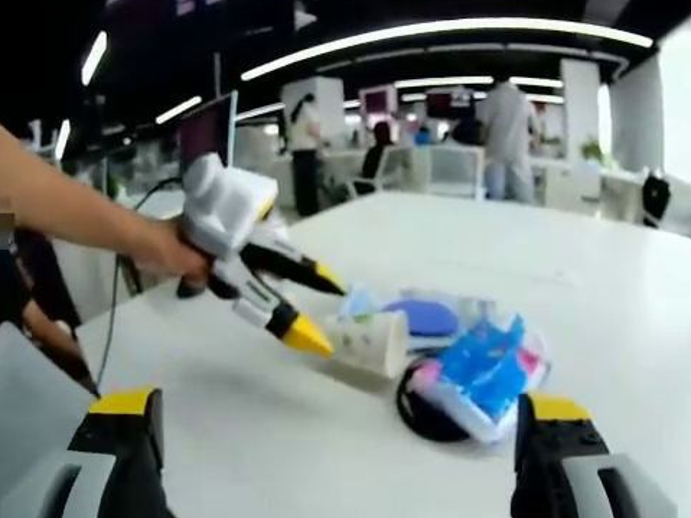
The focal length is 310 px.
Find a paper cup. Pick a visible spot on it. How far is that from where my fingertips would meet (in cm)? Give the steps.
Where the fingertips would meet: at (360, 385), depth ~ 12.8 cm
Paper cup: at (370, 342), depth ~ 29.0 cm
Ahead = object depth - fingertip depth = 29.0 - 12.8 = 16.2 cm
Right of the fingertips ~ 2.3 cm
Down from the fingertips ~ 2.4 cm
Total distance = sqrt(ahead**2 + right**2 + down**2) = sqrt(16.2**2 + 2.3**2 + 2.4**2) = 16.5 cm
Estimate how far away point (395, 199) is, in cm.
108.8
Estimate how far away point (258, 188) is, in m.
0.242
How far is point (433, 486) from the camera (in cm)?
18.2
